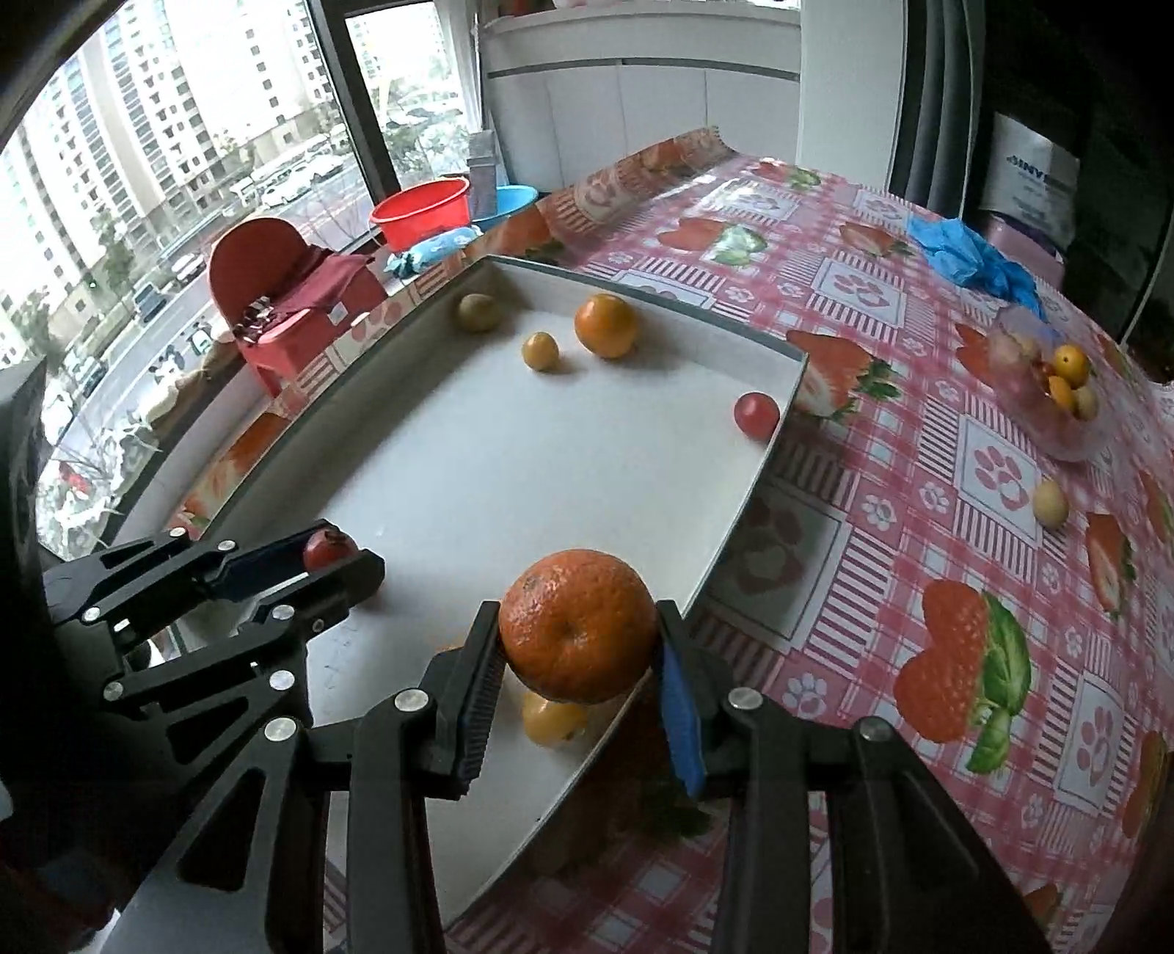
**Question:** How much is the width of the large orange at (x=577, y=624)?
A. 8.8 centimeters
B. 5.6 centimeters
C. 13.8 centimeters
D. 3.6 centimeters
**Answer:** D. 3.6 centimeters

**Question:** In this picture, how far from the camera is the small red fruit at (x=756, y=412)?
A. 19.4 centimeters
B. 32.7 centimeters
**Answer:** A. 19.4 centimeters

**Question:** Measure the large orange at (x=577, y=624) to the small red fruit at (x=756, y=412), straight line.
A. 14.5 centimeters
B. 7.3 centimeters
C. 28.7 centimeters
D. 3.7 centimeters
**Answer:** A. 14.5 centimeters

